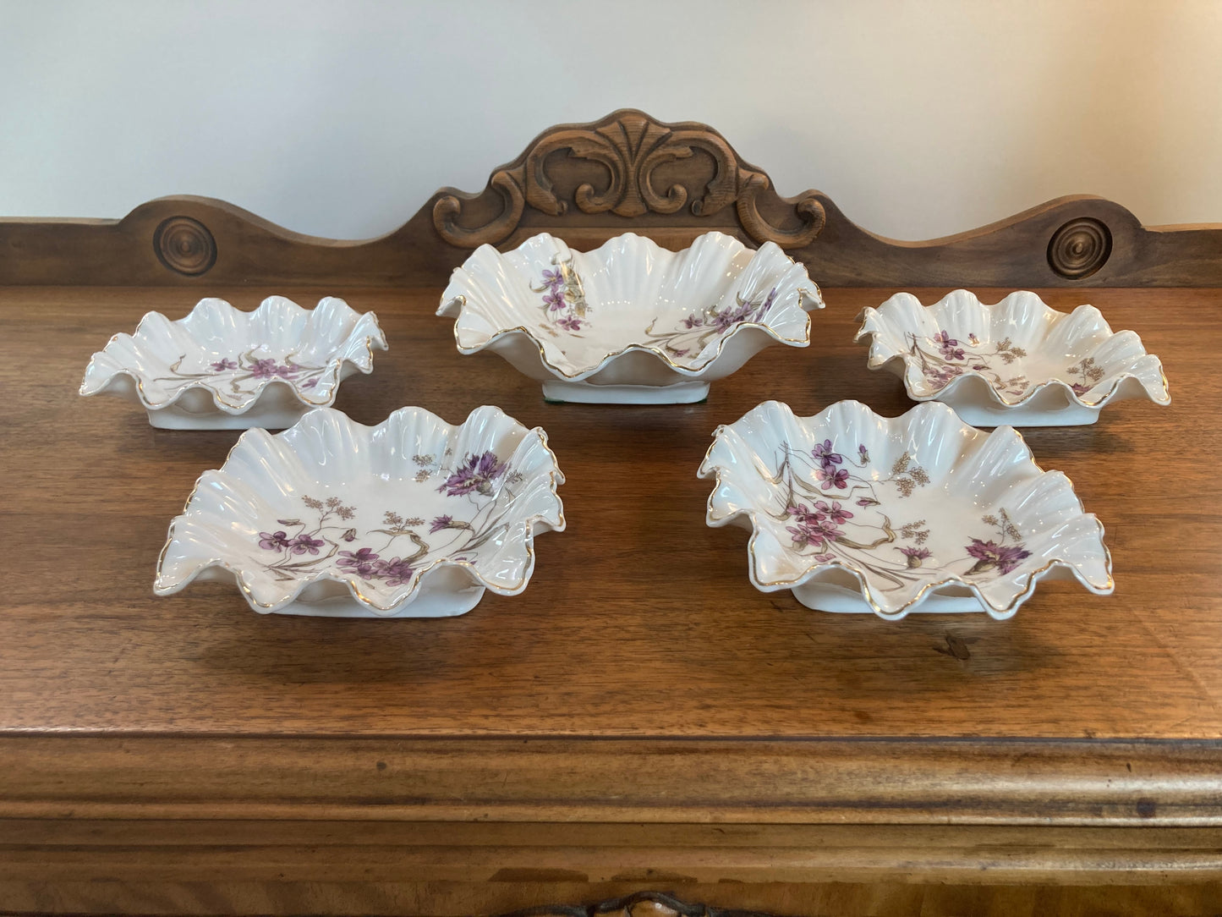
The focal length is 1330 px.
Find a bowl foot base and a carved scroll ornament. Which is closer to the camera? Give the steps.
Bowl foot base: pixel (862, 606), depth ≈ 48.4 cm
Carved scroll ornament: pixel (631, 183), depth ≈ 69.3 cm
Compare the depths: 48.4 < 69.3
Closer: bowl foot base
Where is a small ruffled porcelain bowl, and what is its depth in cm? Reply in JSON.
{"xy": [897, 511], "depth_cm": 52.8}
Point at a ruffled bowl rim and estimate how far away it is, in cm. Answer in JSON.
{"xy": [858, 571], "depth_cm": 45.0}
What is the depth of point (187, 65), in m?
0.771
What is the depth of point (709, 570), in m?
0.505
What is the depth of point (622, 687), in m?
0.452
